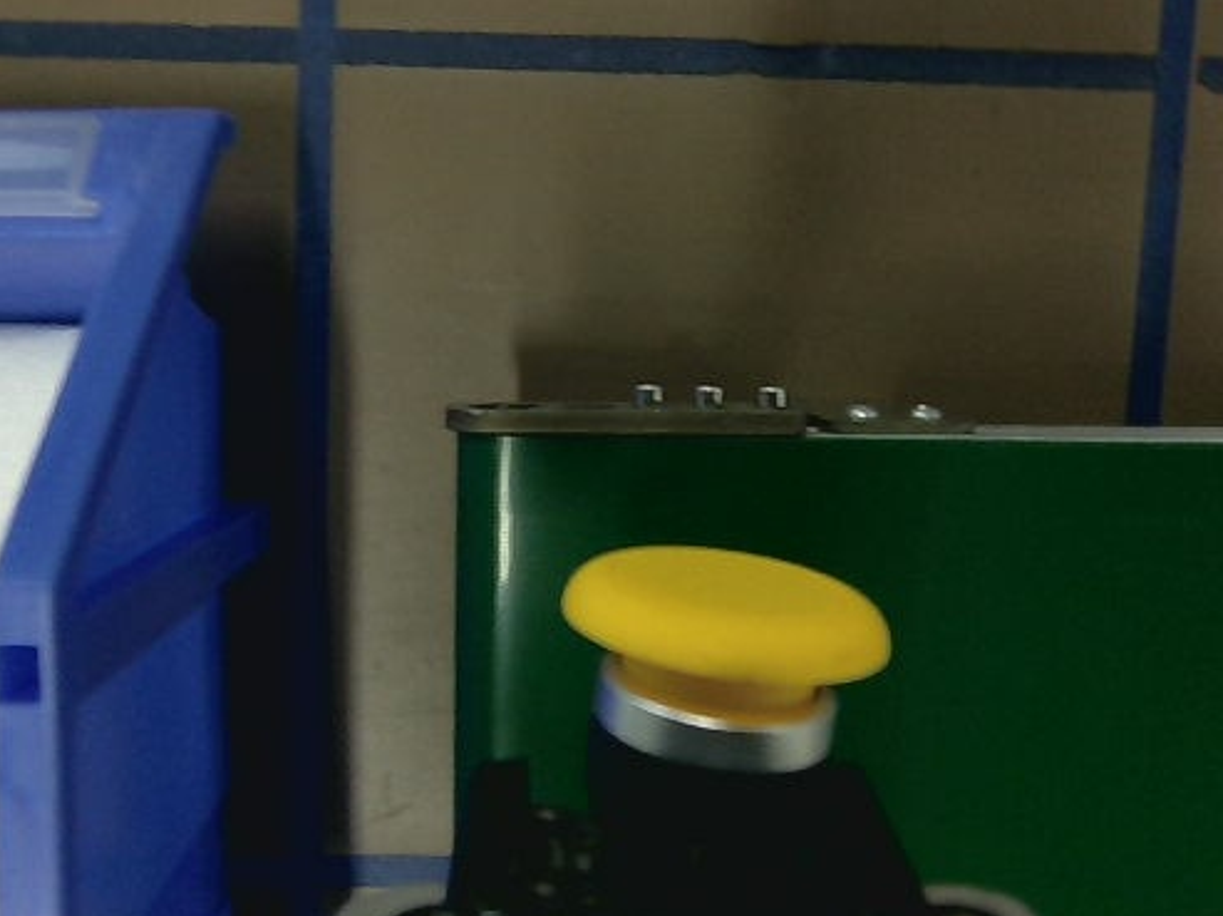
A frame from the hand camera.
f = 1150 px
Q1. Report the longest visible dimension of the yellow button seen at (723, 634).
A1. 4.4 centimeters

